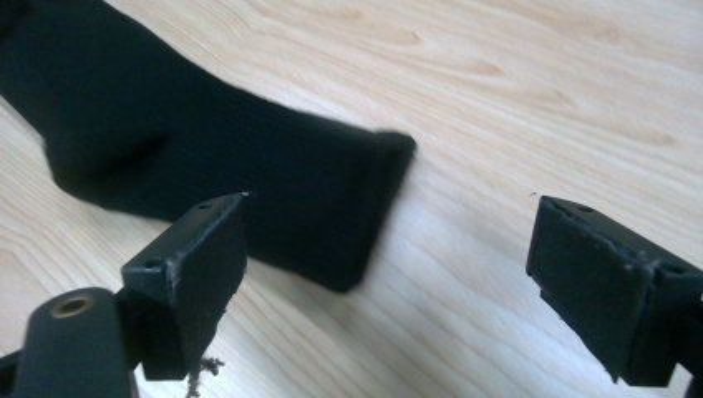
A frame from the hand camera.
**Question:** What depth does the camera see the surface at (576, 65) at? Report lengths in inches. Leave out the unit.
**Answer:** 7.6

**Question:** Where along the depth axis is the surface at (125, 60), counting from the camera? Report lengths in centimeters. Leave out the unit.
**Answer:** 20.3

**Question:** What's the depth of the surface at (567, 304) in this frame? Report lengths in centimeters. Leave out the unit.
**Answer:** 8.2

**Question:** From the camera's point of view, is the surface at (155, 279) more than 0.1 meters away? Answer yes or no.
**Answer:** No.

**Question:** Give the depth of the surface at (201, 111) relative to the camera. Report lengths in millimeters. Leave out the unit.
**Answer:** 185

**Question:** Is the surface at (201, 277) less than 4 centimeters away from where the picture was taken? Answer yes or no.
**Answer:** No.

